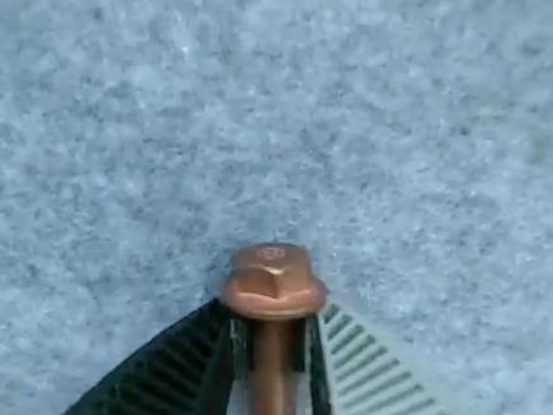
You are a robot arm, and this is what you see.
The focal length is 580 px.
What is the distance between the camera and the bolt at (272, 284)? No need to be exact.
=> 0.11 m
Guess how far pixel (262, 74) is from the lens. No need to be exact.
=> 0.11 m
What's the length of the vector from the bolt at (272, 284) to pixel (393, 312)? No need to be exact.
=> 0.03 m
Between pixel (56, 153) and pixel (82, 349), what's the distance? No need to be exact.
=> 0.04 m
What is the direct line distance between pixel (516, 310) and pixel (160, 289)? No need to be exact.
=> 0.08 m
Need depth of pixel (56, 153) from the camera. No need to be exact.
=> 0.12 m
